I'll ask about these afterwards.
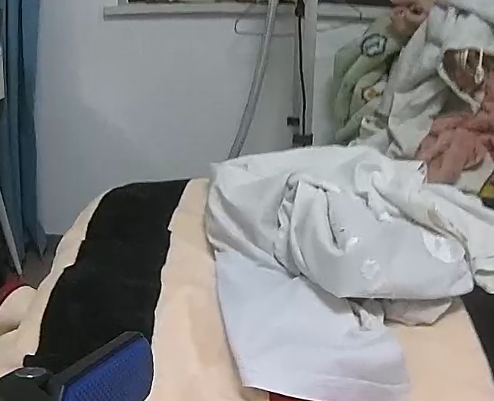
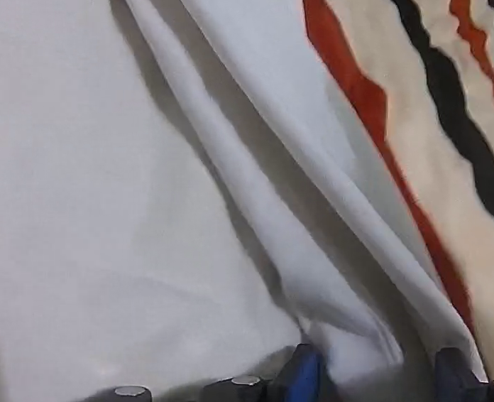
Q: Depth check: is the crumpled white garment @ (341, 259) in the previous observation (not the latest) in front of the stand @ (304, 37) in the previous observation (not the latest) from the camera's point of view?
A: yes
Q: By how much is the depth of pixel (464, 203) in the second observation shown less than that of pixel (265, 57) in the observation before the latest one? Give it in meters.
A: 1.21 m
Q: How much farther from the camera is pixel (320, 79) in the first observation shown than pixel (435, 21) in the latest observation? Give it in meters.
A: 1.14 m
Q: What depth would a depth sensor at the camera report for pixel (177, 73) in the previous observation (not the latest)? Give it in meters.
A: approximately 1.81 m
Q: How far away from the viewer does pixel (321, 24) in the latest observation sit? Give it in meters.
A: approximately 0.30 m
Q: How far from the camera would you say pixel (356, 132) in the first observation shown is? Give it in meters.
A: approximately 1.52 m
